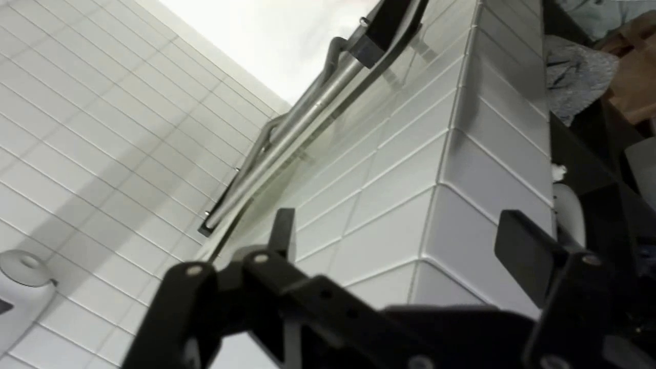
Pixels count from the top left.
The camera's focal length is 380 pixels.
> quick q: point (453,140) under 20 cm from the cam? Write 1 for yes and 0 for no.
0
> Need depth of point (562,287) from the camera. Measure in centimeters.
9.5 cm
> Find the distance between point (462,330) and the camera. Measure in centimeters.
8.8 cm
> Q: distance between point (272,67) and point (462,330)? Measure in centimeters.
152.8 cm
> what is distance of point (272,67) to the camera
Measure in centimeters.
150.8 cm
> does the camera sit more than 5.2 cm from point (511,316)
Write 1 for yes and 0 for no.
1
